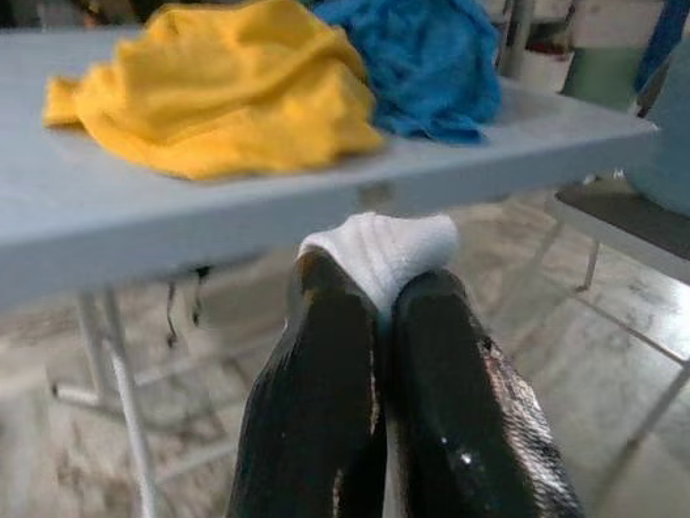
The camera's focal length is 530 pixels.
The surface at (x=268, y=77) vs the cloth @ (x=383, y=247): is the first one farther from the camera?
(1) Yes
(2) No
(1)
Say the depth of the surface at (x=194, y=457).
(1) 129.1 centimeters
(2) 87.1 centimeters
(2)
How far is the surface at (x=139, y=446) away from the surface at (x=268, y=77)?
(1) 36.6 centimeters
(2) 21.0 centimeters
(3) 111.6 centimeters
(4) 63.9 centimeters
(4)
Determine whether the surface at (x=76, y=232) is positioned farther from the camera than the surface at (x=139, y=446).
(1) Yes
(2) No
(2)
Less than 20 centimeters between the lens and the surface at (x=246, y=195)?
(1) No
(2) Yes
(1)
From this vantage point, how far off is the surface at (x=226, y=164)?
(1) 19.3 centimeters
(2) 62.8 centimeters
(3) 34.8 centimeters
(3)
i need the depth for the surface at (x=82, y=255)
(1) 29.7 centimeters
(2) 15.6 centimeters
(1)
How far would I have to move to get from the surface at (x=226, y=164) to the cloth @ (x=383, y=247) in a straight line?
(1) 15.0 centimeters
(2) 28.3 centimeters
(2)
